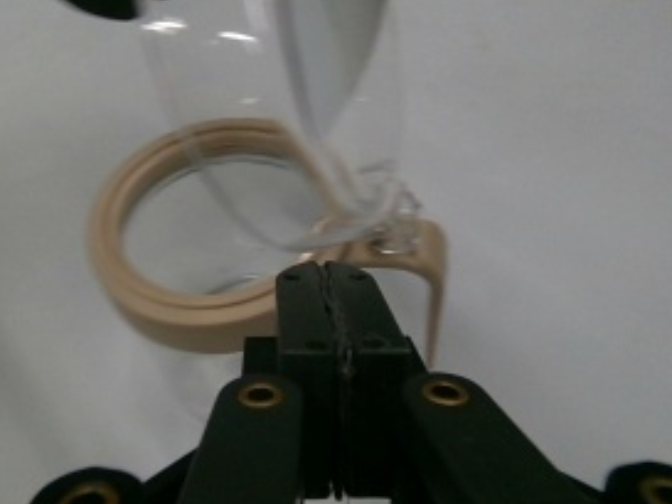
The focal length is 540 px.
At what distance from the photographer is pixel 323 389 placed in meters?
0.078

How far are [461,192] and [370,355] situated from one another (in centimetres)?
21.6

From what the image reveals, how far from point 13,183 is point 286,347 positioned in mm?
283

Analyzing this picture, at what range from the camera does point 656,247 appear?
0.849 ft

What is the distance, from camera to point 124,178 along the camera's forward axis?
0.533 feet

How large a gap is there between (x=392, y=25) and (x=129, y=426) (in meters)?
0.304

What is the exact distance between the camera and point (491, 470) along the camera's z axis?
0.058m

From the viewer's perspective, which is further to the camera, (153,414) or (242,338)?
(153,414)

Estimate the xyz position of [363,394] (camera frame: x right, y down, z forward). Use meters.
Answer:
(0.004, 0.020, 0.077)

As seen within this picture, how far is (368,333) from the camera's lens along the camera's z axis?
0.082 meters

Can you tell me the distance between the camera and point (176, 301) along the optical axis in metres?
0.135

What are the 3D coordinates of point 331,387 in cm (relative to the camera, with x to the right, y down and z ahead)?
(-0.1, 2.0, 7.8)

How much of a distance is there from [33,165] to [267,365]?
0.281 m

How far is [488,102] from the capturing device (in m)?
0.322

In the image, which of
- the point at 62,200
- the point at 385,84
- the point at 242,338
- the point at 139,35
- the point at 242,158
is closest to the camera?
the point at 242,338

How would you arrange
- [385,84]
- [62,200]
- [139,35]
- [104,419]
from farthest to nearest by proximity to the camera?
[139,35] > [385,84] > [62,200] > [104,419]

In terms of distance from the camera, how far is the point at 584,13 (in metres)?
0.374

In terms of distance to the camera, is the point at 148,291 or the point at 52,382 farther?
the point at 52,382

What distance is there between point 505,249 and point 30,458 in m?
0.224

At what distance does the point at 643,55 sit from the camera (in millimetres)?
346

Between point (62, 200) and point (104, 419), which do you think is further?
point (62, 200)

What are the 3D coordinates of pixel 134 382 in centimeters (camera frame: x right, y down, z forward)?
(-8.6, 5.6, 21.8)

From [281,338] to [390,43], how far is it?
1.034 feet
